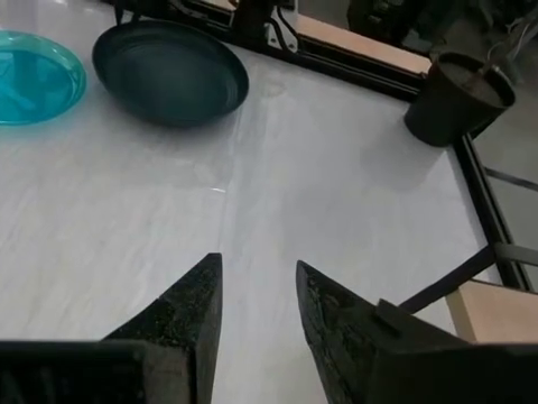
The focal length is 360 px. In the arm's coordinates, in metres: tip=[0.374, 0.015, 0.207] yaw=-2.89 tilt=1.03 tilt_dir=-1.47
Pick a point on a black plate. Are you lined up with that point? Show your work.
Black plate: pixel (170, 73)
Where the gripper would land, going straight down: (167, 396)
Error right in the picture ≈ -0.031 m
Error up in the picture ≈ 0.378 m
Picture right, in the arm's axes = (cos(yaw), sin(yaw)) = (cos(-2.89), sin(-2.89)) = (-0.969, -0.249)
Picture up, in the arm's axes = (-sin(yaw), cos(yaw)) = (0.249, -0.969)
Move = error right · picture right + error up · picture up = -0.031 · (-0.969, -0.249) + 0.378 · (0.249, -0.969) = (0.124, -0.359) m
Target = tip + move = (0.374, 0.015) + (0.124, -0.359) = (0.498, -0.344) m
Length of the move = √(0.124² + (-0.359)²) = 0.380 m
Lined up (within 0.02 m)? 0.380 ≥ 0.02, so no
